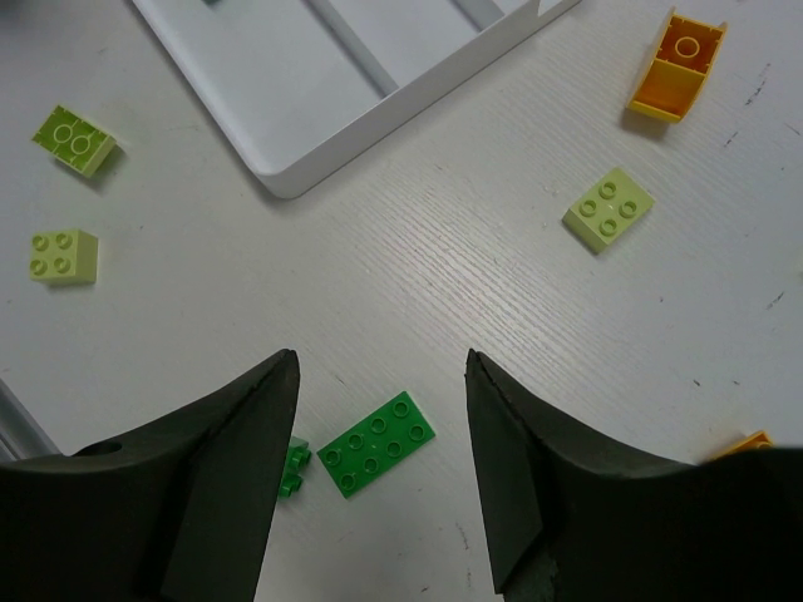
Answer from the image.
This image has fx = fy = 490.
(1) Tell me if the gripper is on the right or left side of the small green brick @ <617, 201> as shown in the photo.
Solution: left
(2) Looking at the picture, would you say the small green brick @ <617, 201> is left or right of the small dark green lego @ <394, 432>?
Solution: right
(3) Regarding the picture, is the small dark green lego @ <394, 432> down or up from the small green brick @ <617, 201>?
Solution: down
